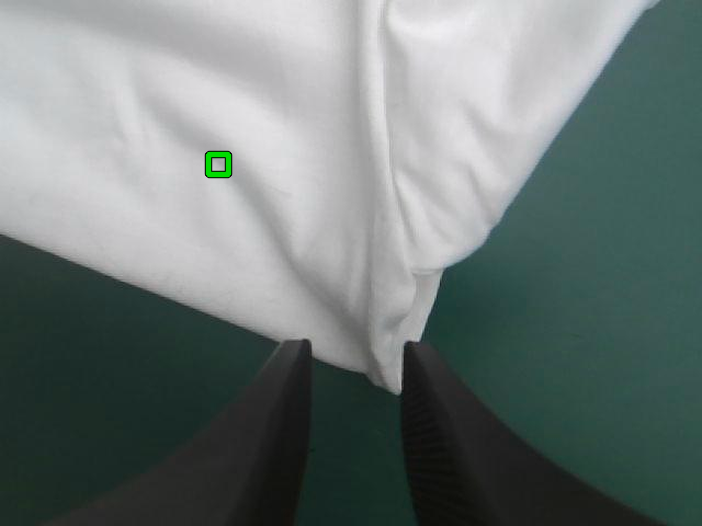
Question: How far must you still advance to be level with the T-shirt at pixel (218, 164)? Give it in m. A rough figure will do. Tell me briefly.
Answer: About 0.08 metres along the axis.

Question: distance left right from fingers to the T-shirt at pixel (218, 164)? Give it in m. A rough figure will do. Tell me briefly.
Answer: 0.05 metres left or so.

